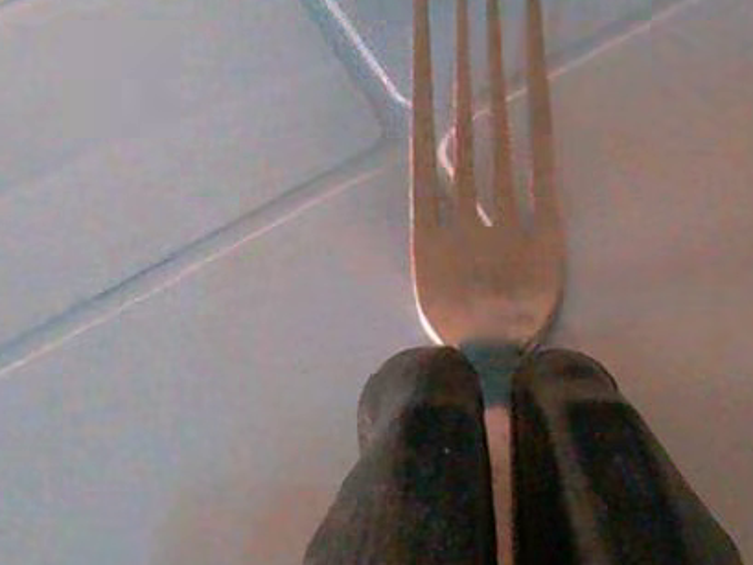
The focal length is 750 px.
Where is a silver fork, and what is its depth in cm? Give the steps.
Pixel: (486, 269)
Edges: (417, 299), (558, 299)
Size in pixels = 558 − 417 = 141 px
Physical size ≈ 2.3 cm
Distance = focal length × physical size / size in pixels = 750 × 2.3 / 141 = 12.2 cm
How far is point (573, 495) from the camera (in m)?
0.067
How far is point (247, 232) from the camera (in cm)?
13.2
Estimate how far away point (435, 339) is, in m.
0.118
